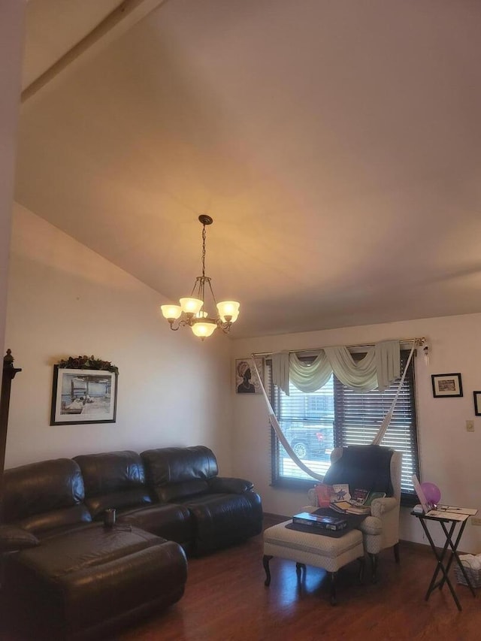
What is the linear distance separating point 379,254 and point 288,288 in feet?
3.79

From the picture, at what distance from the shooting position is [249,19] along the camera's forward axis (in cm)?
217

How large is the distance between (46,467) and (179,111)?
3030 mm

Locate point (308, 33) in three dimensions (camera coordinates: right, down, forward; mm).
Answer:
(332, -1401, 2186)

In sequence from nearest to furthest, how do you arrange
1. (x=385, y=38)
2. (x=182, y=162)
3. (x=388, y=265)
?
(x=385, y=38), (x=182, y=162), (x=388, y=265)

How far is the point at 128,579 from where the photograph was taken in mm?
2766

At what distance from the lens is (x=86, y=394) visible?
14.9ft

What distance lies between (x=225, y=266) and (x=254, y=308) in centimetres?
92

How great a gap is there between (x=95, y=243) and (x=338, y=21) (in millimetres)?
3308

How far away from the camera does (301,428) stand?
5547 millimetres

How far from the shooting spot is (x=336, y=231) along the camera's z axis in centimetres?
364

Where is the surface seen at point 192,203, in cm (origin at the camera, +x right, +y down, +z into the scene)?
(-40, -96, 365)

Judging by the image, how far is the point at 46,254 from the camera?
4434 millimetres

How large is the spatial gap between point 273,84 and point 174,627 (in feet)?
11.2

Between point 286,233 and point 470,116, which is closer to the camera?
point 470,116

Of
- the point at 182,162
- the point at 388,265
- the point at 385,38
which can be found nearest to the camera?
the point at 385,38

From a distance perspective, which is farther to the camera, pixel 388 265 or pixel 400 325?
pixel 400 325

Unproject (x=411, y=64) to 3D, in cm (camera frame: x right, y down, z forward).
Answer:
(85, -128, 223)

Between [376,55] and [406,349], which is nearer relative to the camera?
[376,55]

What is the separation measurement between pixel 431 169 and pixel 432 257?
103 centimetres

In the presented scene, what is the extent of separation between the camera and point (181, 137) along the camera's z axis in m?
3.01

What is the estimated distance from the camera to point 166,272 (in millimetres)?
4895

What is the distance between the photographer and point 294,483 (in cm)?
546
